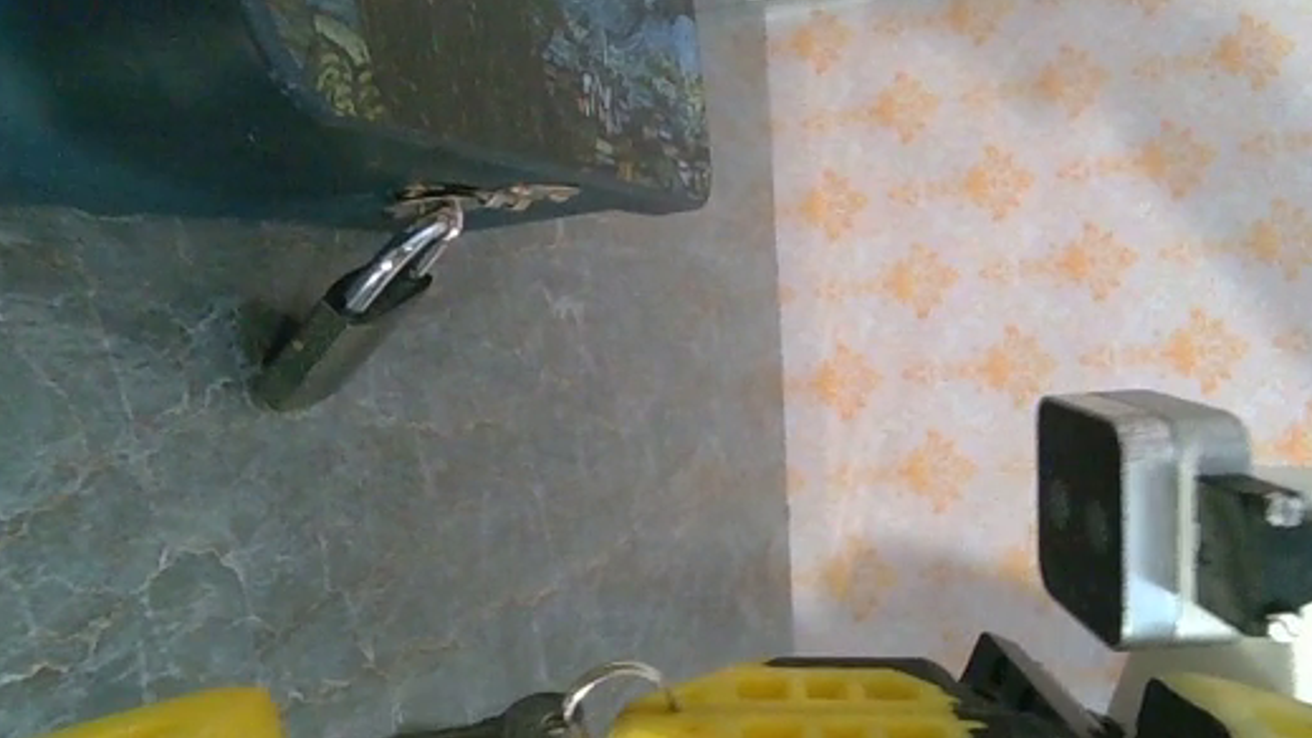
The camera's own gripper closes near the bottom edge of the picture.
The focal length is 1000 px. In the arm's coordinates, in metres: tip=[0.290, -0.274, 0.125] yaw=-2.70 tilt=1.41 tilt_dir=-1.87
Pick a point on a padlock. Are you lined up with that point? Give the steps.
Padlock: at (365, 307)
Where the gripper would land if lowered straight down: left of the image
Gap right in the image ~ 0.050 m
Gap up in the image ~ 0.075 m
Image right, in the arm's axes = (cos(yaw), sin(yaw)) = (cos(-2.70), sin(-2.70)) = (-0.904, -0.427)
Image up, in the arm's axes = (-sin(yaw), cos(yaw)) = (0.427, -0.904)
Move = gap right * image right + gap up * image up = 0.050 * (-0.904, -0.427) + 0.075 * (0.427, -0.904) = (-0.013, -0.089) m
New position = tip + move = (0.290, -0.274) + (-0.013, -0.089) = (0.277, -0.363) m
Distance to move = sqrt((-0.013)**2 + (-0.089)**2) = 0.090 m
Lined up (within 0.02 m)? 0.090 >= 0.02, so no
